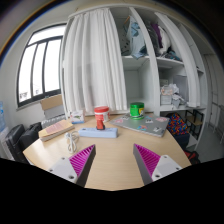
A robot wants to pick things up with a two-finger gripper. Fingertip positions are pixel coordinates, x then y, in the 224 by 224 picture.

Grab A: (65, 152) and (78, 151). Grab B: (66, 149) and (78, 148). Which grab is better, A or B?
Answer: B

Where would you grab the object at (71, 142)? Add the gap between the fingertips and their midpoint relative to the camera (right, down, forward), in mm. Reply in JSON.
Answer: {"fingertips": [[65, 147], [80, 145]], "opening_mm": 71, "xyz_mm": [-162, 143, 312]}

